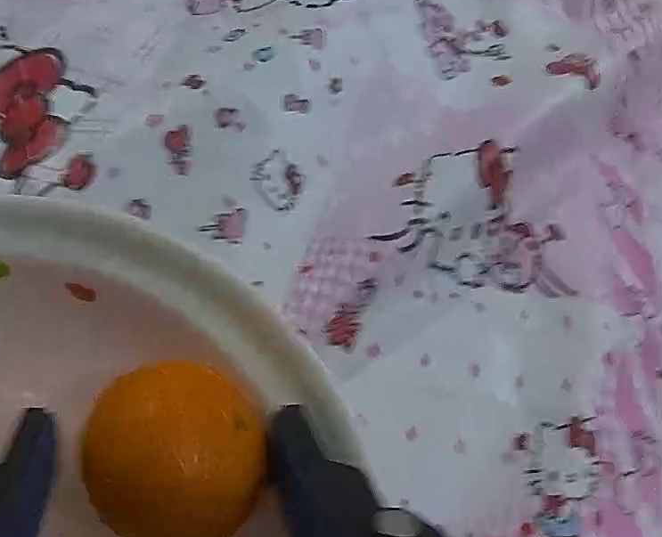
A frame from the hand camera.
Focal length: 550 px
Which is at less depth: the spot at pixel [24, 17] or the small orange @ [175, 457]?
small orange @ [175, 457]

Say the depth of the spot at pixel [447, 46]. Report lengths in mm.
228

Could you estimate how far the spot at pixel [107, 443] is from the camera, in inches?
3.9

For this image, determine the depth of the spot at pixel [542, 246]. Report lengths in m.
0.185

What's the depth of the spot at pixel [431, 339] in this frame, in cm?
16.0

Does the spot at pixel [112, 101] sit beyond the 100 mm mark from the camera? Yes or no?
Yes.

